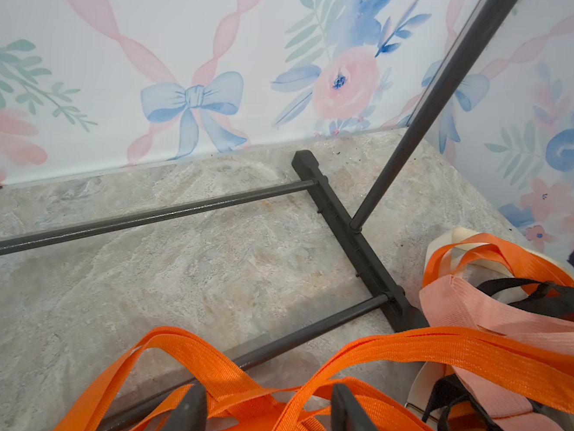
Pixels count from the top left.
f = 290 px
**Question:** Gripper shoves the black metal post located at (471, 36) sideways, camera view: which way does it go, right or left?
**Answer:** Right.

**Question:** First claim: the black metal post located at (471, 36) is nearer the camera than the orange webbing strap located at (526, 265). Second claim: the orange webbing strap located at (526, 265) is nearer the camera than the black metal post located at (471, 36). Which is true, the first claim or the second claim?
**Answer:** The first claim.

**Question:** If the gripper must move toward the black metal post located at (471, 36), should it shift left or right in this view?
**Answer:** Right.

**Question:** If a photographer sorted just the black metal post located at (471, 36) and the orange webbing strap located at (526, 265) into near and far layers, would the orange webbing strap located at (526, 265) go in the foreground or the background?
**Answer:** The background.

